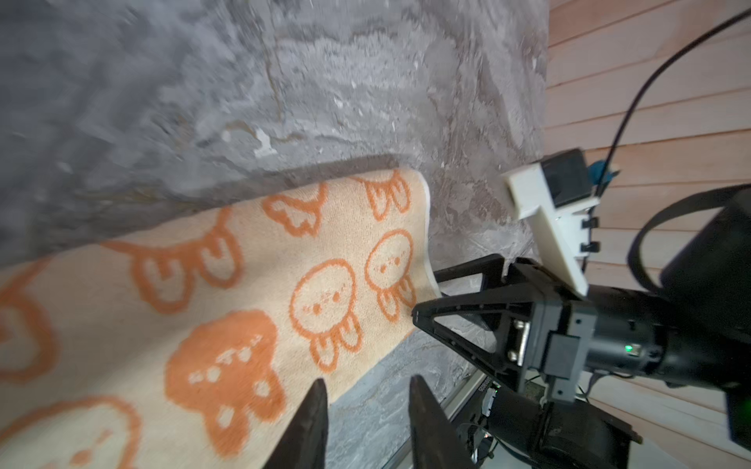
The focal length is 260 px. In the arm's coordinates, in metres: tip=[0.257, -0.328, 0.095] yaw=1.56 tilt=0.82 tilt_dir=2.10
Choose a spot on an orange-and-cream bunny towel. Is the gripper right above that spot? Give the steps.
Orange-and-cream bunny towel: pixel (173, 333)
Spot straight below the gripper: (281, 333)
Error right in the picture ≈ -0.047 m
Error up in the picture ≈ 0.014 m
Picture right, in the arm's axes = (cos(yaw), sin(yaw)) = (cos(1.56), sin(1.56)) = (0.011, 1.000)
Picture up, in the arm's axes = (-sin(yaw), cos(yaw)) = (-1.000, 0.011)
Move = error right * picture right + error up * picture up = -0.047 * (0.011, 1.000) + 0.014 * (-1.000, 0.011) = (-0.015, -0.047) m
New position = tip + move = (0.257, -0.328) + (-0.015, -0.047) = (0.242, -0.375) m
Distance to move = sqrt((-0.015)^2 + (-0.047)^2) = 0.049 m
Lined up (within 0.02 m)? 0.049 >= 0.02, so no
